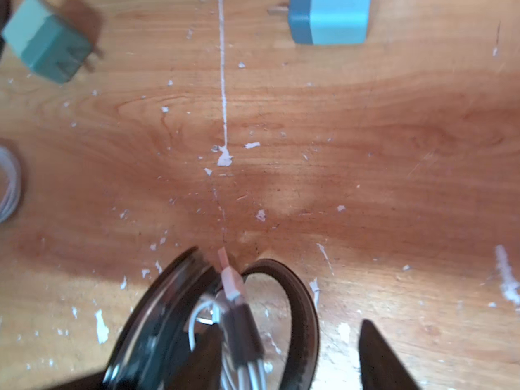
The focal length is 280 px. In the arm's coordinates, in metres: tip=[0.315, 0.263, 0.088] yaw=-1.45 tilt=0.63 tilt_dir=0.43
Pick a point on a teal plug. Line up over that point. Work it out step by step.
Teal plug: at (46, 42)
Spot straight below the gripper: (320, 286)
Gap right in the picture ≈ -0.188 m
Gap up in the picture ≈ 0.150 m
Picture right, in the arm's axes = (cos(yaw), sin(yaw)) = (cos(-1.45), sin(-1.45)) = (0.121, -0.993)
Picture up, in the arm's axes = (-sin(yaw), cos(yaw)) = (0.993, 0.121)
Move = gap right · picture right + gap up · picture up = -0.188 · (0.121, -0.993) + 0.150 · (0.993, 0.121) = (0.126, 0.205) m
Target = tip + move = (0.315, 0.263) + (0.126, 0.205) = (0.441, 0.468) m
Length of the move = √(0.126² + 0.205²) = 0.241 m
Lined up before moving (within 0.02 m)? 0.241 ≥ 0.02, so no
